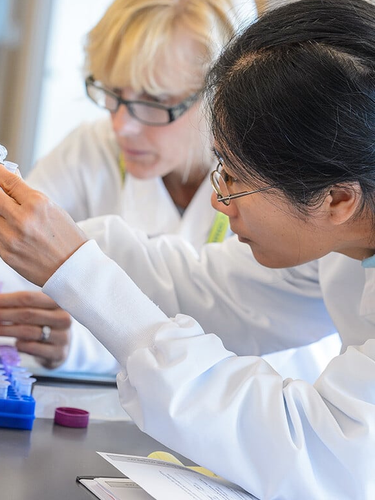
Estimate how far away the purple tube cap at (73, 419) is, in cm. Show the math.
Edge pixels: (54, 415), (89, 420)
Real span ~ 3.5 cm
Span in the image = sqrt((89 - 54)**2 + (420 - 415)**2) = 35 px
Focal length ~ 1620 px
Distance from the camera = focal length * real span / span in the image = 1620 * 3.5 / 35 = 162.0 cm
